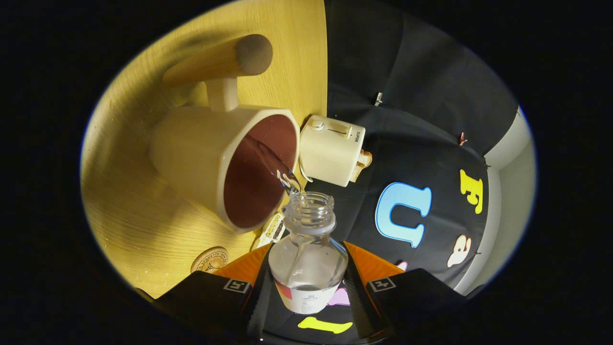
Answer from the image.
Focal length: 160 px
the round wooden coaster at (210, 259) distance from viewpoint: 19.0 cm
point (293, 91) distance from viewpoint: 30.8 cm
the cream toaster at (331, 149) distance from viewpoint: 38.6 cm
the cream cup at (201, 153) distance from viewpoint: 4.5 cm
